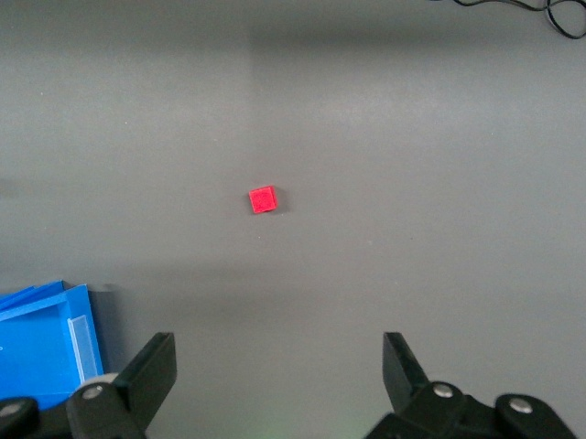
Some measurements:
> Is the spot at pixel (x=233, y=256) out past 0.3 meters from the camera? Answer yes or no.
yes
